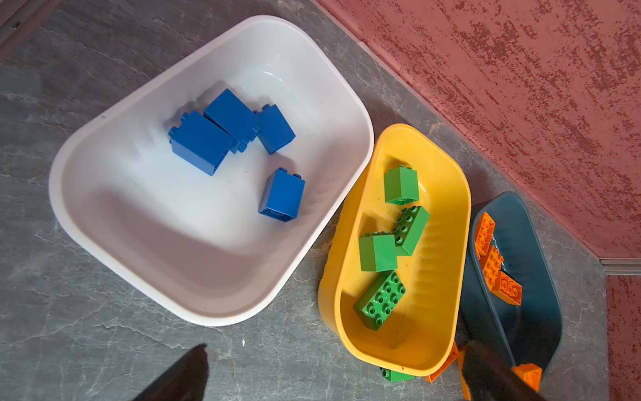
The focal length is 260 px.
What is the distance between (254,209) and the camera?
10.80 inches

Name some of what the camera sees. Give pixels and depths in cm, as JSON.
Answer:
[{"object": "white tub", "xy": [90, 189], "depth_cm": 19.7}, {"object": "yellow tub", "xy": [448, 241], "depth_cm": 33.5}]

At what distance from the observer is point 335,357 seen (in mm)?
286

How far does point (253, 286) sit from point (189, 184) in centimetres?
10.8

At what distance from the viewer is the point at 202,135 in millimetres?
235

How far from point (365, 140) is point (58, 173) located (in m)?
0.240

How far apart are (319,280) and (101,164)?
0.215 m

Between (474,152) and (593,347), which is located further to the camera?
(593,347)

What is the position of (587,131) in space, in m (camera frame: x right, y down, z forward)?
(0.426, -0.102, 0.389)

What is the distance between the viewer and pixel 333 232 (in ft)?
1.026

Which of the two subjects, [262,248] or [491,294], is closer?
[262,248]

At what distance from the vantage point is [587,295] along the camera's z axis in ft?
1.900

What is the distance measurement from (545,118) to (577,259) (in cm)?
41.2

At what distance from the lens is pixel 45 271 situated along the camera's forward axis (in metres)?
0.202

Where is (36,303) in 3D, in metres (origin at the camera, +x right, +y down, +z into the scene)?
(-0.204, 0.070, 0.197)

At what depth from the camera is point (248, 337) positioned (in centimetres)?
25.2

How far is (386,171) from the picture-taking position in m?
0.361

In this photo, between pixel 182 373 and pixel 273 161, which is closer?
pixel 182 373
